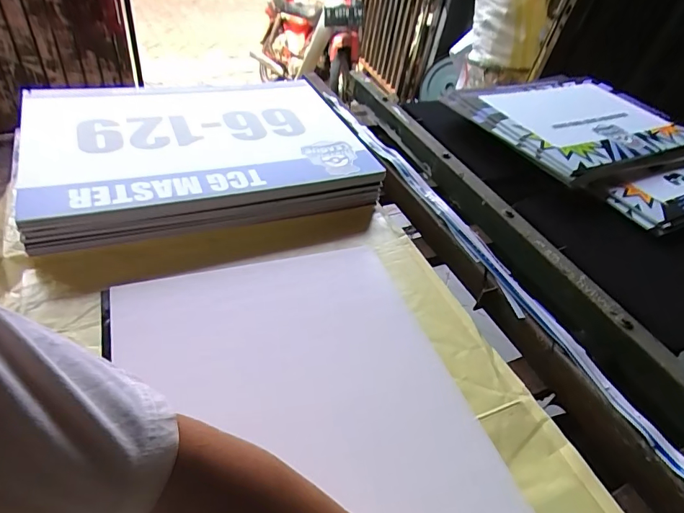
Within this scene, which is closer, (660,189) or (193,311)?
(193,311)

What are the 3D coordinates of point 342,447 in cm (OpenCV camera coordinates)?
(0.0, 25.4, 58.0)

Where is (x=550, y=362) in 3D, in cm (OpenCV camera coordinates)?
(29.4, 15.0, 62.2)

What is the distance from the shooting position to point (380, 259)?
0.771 metres

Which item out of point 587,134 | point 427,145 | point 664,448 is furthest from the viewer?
point 587,134

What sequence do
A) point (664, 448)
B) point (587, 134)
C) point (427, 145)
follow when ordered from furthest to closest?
1. point (587, 134)
2. point (427, 145)
3. point (664, 448)

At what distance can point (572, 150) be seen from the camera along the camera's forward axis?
100.6cm

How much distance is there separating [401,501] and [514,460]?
0.148 m

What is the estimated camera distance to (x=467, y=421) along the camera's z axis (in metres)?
0.565

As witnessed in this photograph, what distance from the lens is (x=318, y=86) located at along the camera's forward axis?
1198mm

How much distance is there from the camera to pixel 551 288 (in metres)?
0.772

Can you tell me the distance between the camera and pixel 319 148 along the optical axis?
84.0 cm

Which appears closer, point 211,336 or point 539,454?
point 539,454

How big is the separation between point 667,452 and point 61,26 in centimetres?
287.7

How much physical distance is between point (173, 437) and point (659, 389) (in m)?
0.663

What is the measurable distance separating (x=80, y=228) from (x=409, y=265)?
1.692 ft

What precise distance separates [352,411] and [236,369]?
168 mm

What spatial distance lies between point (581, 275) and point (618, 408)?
24.9 cm

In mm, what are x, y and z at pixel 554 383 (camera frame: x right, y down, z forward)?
(300, 180, 621)

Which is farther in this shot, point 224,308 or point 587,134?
point 587,134

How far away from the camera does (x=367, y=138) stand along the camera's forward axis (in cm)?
97.7

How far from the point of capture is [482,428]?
56.0 centimetres

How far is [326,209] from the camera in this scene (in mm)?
822
